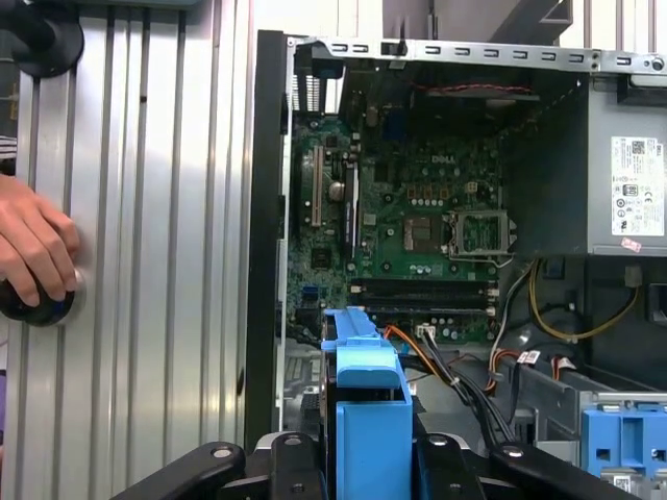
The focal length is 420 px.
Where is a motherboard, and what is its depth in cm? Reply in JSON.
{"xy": [401, 229], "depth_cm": 45.5}
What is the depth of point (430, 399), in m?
0.470
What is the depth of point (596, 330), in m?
0.402
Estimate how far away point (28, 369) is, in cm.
45.1
